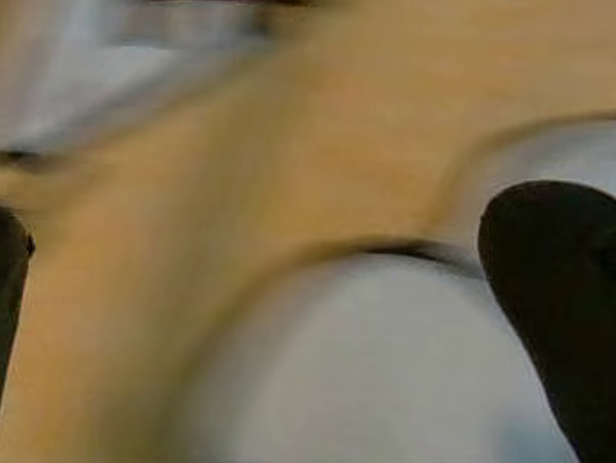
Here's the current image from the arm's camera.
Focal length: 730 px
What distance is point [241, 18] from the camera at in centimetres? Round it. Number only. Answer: 23
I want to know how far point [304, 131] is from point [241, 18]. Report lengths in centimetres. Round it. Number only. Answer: 5
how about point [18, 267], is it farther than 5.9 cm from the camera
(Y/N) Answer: Y
